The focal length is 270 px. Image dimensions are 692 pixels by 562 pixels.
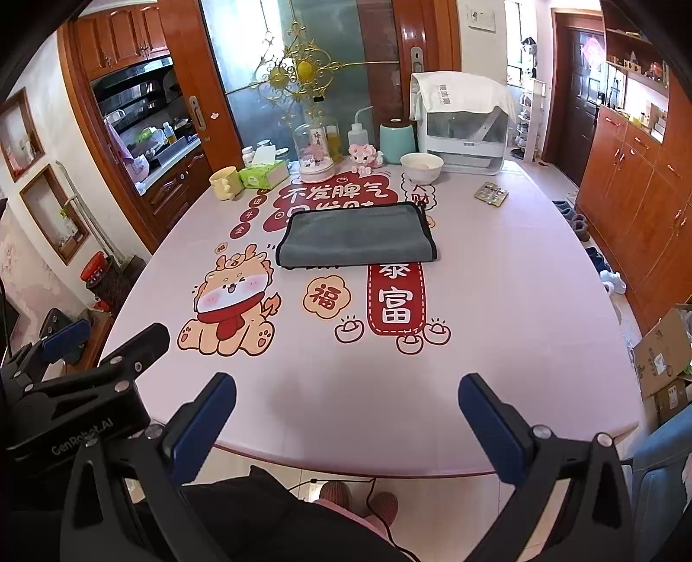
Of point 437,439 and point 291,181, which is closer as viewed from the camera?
point 437,439

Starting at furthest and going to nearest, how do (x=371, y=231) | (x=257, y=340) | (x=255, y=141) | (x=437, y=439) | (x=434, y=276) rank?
1. (x=255, y=141)
2. (x=371, y=231)
3. (x=434, y=276)
4. (x=257, y=340)
5. (x=437, y=439)

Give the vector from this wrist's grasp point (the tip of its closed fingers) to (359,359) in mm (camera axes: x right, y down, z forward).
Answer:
(17, 52, 239)

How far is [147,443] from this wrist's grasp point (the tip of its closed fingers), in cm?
9.8

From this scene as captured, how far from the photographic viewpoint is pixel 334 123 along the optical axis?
0.719 m

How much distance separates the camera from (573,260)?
1.366ft

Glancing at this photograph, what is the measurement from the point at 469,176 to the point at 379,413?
2.218 ft

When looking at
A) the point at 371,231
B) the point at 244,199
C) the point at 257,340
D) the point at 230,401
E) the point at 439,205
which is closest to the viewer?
the point at 230,401

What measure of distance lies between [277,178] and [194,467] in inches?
31.54

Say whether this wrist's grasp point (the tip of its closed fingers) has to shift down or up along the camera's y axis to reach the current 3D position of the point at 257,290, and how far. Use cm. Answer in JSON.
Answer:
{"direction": "up", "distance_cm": 4.9}

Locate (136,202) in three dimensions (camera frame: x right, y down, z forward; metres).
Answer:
(-1.165, -0.522, 1.046)

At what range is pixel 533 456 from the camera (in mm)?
57

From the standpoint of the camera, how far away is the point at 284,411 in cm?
33.3

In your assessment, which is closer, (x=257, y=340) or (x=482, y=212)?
(x=257, y=340)

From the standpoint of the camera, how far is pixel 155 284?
1.792ft

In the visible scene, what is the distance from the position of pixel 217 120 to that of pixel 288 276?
76.2 centimetres

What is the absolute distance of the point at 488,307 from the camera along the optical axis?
0.387 m

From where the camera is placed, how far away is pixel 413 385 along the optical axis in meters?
0.333

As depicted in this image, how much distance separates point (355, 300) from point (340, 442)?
22.5 cm

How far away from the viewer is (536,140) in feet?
6.806

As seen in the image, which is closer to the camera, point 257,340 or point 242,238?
point 257,340

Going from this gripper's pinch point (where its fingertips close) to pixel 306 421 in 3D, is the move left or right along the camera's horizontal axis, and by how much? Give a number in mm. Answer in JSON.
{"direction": "left", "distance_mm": 55}

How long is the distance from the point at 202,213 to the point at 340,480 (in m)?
1.073

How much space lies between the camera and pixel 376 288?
1.447ft

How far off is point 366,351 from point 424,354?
0.082 meters

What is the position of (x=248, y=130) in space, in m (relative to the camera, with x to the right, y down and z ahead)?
(-0.363, -0.616, 0.788)

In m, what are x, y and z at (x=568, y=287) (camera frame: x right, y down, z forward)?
(0.430, -0.019, 0.380)
